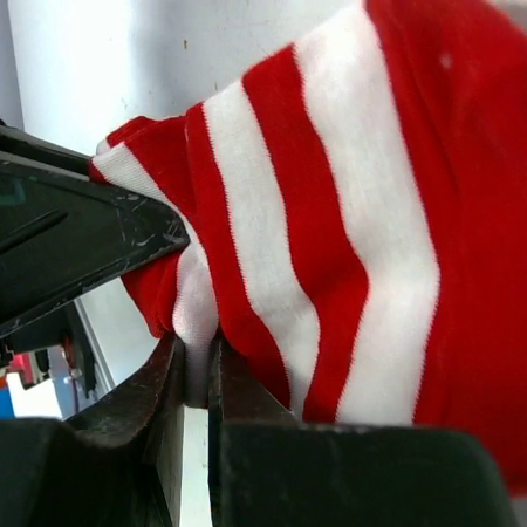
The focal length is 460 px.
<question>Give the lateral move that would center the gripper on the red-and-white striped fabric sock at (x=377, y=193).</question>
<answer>0.034 meters right</answer>
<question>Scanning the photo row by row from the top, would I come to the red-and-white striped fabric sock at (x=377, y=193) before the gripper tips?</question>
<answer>yes</answer>
